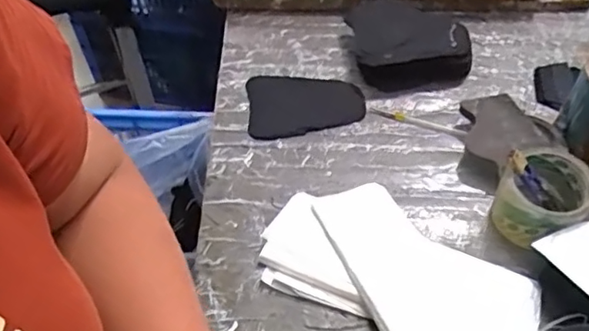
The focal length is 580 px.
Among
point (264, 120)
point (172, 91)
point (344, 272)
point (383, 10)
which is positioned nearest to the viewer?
point (344, 272)

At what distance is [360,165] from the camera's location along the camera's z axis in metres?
0.684

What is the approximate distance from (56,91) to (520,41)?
67.8cm

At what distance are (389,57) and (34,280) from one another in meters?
0.555

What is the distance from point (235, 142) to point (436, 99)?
260 mm

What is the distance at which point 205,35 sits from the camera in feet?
4.999

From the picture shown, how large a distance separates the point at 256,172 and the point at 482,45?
1.241ft

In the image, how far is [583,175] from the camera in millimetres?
596

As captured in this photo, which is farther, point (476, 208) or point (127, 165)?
point (476, 208)

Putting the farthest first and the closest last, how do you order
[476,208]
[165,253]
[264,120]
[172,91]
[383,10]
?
[172,91]
[383,10]
[264,120]
[476,208]
[165,253]

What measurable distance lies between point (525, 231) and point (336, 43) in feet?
1.218

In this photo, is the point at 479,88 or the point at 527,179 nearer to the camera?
the point at 527,179

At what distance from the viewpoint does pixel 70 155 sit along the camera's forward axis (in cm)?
32.5

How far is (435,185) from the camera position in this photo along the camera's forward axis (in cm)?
66.1

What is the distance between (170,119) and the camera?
3.110 ft

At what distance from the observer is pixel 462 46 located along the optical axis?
75.2 cm

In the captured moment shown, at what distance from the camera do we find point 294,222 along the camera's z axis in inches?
24.06

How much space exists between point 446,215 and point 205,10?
1041 millimetres

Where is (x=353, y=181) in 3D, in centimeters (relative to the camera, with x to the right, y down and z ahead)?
(6.7, 1.8, 66.8)

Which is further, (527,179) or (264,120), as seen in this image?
(264,120)

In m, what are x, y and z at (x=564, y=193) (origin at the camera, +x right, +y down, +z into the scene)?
(0.298, 0.031, 0.638)

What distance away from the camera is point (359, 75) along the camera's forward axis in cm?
77.4

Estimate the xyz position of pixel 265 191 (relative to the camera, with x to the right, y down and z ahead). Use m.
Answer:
(-0.033, 0.029, 0.661)
